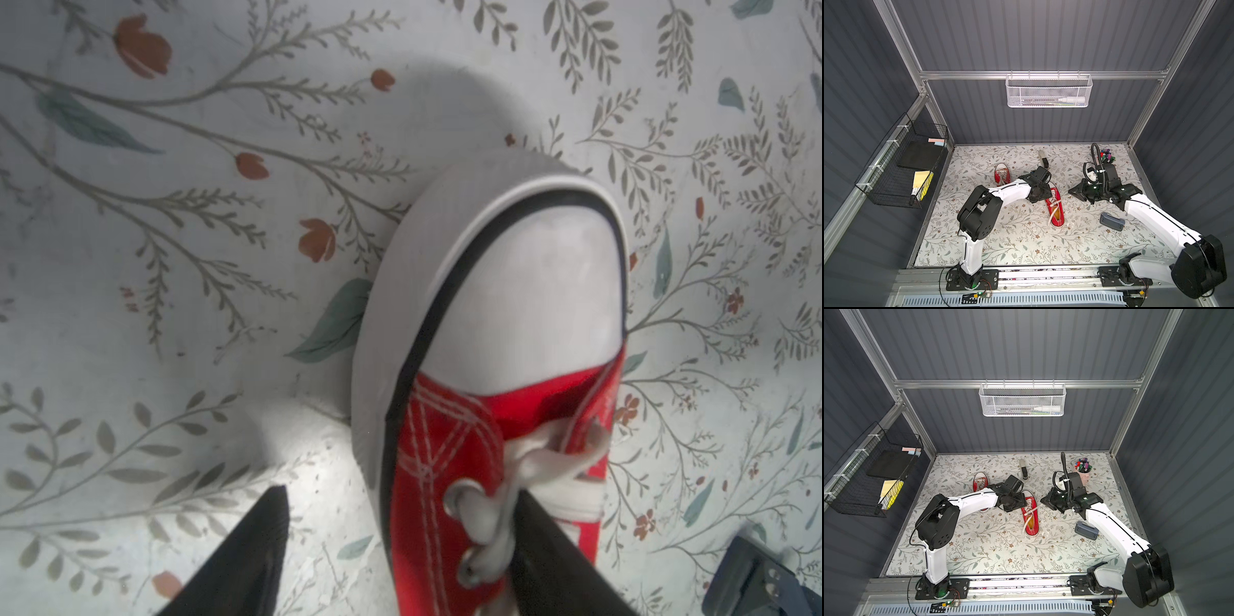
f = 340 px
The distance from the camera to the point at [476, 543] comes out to 80 mm.
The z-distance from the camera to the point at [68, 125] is 72 mm.
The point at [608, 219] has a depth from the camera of 84 mm.
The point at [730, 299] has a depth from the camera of 196 mm.
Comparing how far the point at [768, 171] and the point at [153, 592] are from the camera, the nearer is the point at [153, 592].
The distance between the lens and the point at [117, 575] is 91 mm.
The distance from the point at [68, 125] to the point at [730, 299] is 279 mm.
